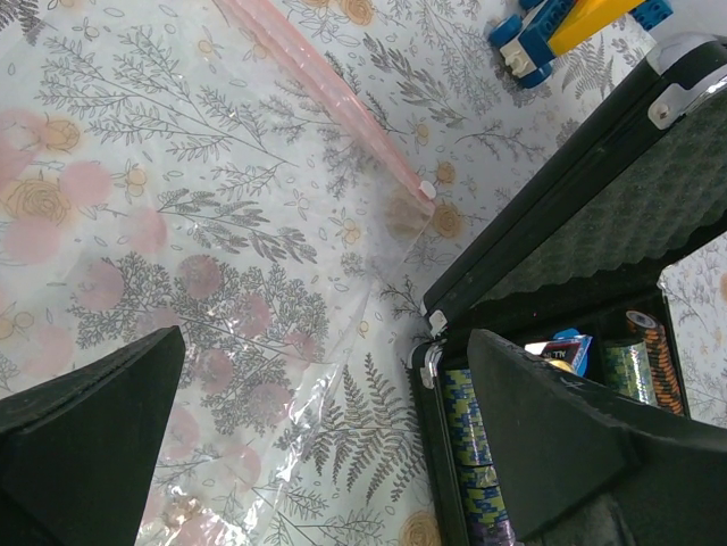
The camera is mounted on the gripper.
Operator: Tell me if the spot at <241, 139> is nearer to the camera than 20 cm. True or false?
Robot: false
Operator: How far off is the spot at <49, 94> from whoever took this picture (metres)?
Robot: 0.253 m.
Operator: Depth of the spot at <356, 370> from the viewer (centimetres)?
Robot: About 33.7 cm.
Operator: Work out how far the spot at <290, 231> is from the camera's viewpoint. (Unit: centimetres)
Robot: Approximately 32.1 cm.
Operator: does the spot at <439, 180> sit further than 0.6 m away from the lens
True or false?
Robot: false
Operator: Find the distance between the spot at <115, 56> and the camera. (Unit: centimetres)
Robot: I'd say 27.4 cm.
